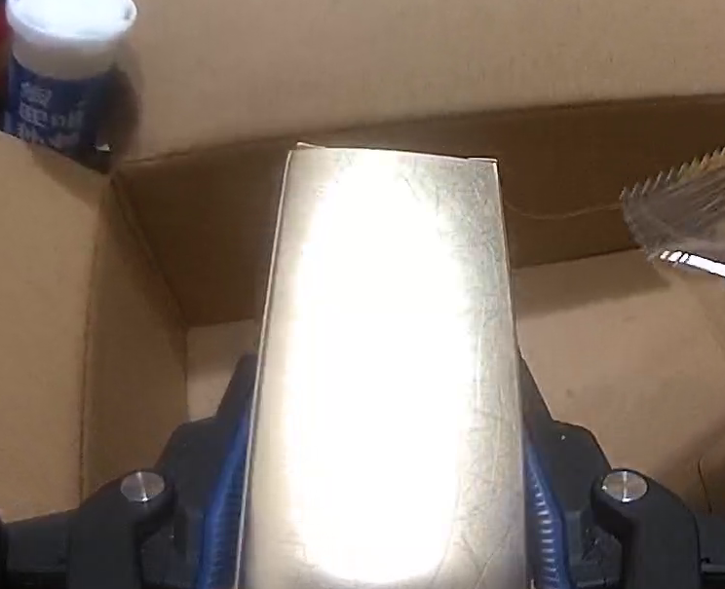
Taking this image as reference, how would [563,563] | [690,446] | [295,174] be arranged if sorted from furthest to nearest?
[690,446] → [295,174] → [563,563]

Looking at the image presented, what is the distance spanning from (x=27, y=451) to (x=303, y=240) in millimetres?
68

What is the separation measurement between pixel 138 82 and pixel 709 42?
0.182 metres

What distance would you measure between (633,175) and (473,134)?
7.0 centimetres

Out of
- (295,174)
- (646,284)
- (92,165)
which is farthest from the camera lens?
(646,284)

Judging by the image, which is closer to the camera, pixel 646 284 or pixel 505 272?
pixel 505 272

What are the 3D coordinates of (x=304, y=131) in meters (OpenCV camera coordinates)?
(-0.016, -0.043, 0.154)

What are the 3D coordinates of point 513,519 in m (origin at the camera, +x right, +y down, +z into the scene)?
(0.023, 0.035, 0.086)

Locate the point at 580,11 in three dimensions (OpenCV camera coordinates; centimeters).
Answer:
(6.7, -8.5, 15.8)

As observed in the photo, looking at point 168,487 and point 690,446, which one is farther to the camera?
point 690,446

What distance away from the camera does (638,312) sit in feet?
0.723

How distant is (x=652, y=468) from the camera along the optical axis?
187 millimetres

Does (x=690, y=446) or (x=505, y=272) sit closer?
(x=505, y=272)

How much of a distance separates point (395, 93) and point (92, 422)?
11.3 centimetres

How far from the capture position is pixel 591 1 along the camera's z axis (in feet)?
0.519

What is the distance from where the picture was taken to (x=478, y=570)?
0.270ft

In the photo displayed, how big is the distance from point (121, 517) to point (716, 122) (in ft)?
0.674

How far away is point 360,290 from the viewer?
0.342ft

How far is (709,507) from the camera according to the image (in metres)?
0.179

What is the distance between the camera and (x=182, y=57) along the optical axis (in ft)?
0.484

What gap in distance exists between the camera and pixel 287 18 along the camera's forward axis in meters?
0.150

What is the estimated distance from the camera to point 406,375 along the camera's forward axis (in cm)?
9.8

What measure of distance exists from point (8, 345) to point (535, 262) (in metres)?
0.185
